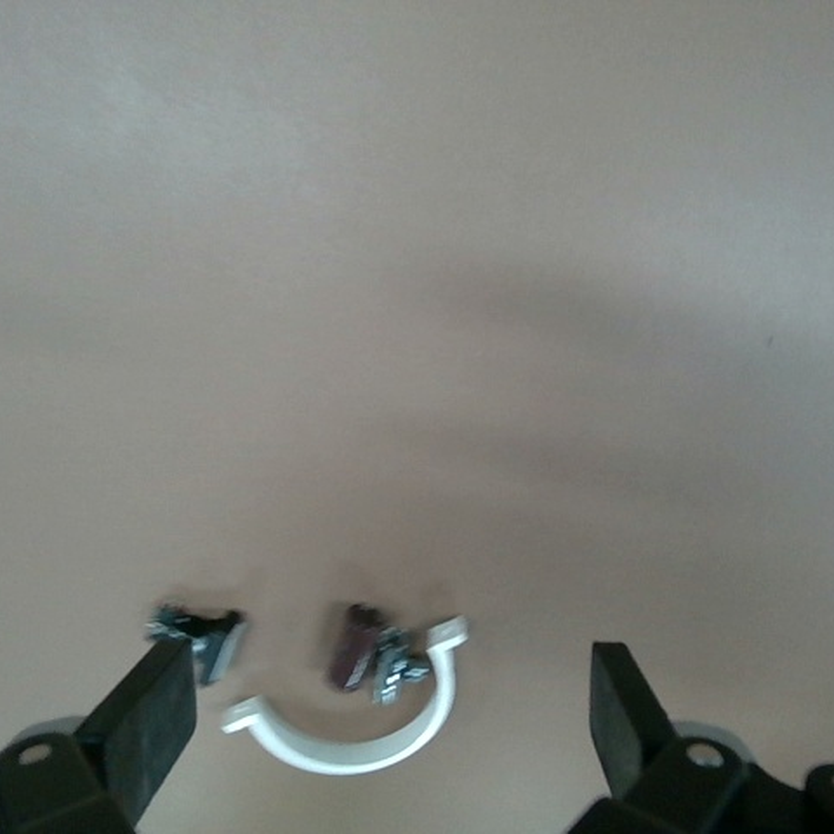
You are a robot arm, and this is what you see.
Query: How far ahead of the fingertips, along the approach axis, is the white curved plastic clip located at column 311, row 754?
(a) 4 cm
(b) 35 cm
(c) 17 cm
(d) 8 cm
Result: b
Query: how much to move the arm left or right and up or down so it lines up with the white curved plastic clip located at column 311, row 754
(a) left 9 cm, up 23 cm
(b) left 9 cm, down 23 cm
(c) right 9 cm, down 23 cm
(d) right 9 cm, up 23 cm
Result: b
